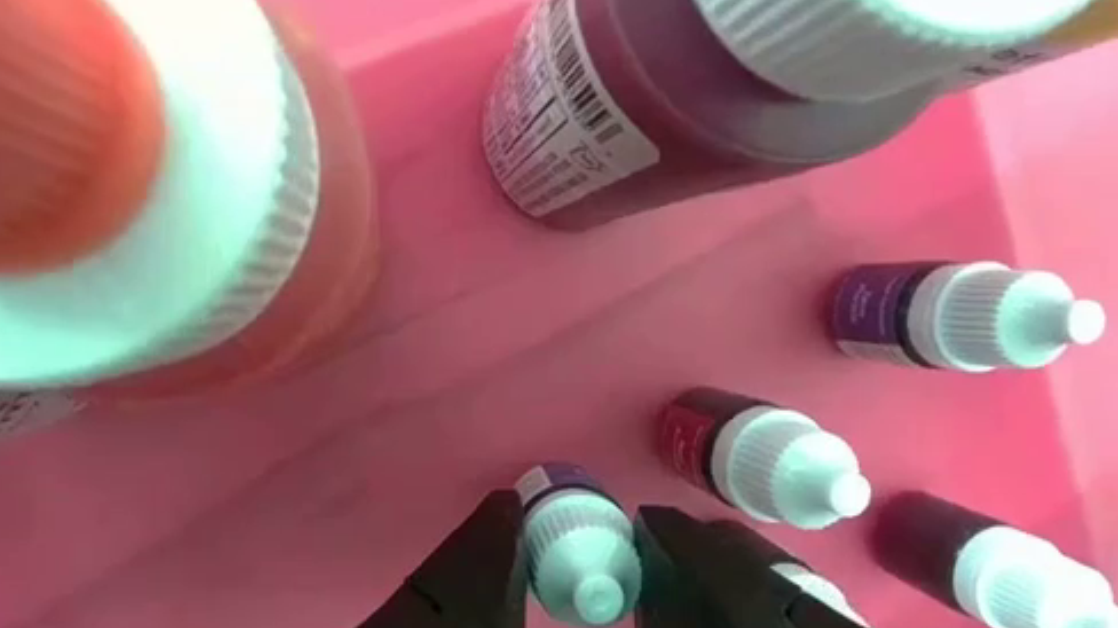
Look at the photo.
Prompt: From end to end, how long is the small dark food coloring bottle located at <942, 315>? Use centimetres. Round it. Spell it out.
Response: five centimetres

Prompt: how far the small dark food coloring bottle located at <942, 315> from the barcode label located at <567, 147>
Use centimetres. Round it. Spell it out.
Response: seven centimetres

Prompt: depth from camera for the small dark food coloring bottle located at <942, 315>
Use centimetres. Round it. Spell it out.
Response: twelve centimetres

Prompt: From the camera, how far is the barcode label located at <567, 147>? Use centimetres. Round it. Spell it out.
Response: nine centimetres

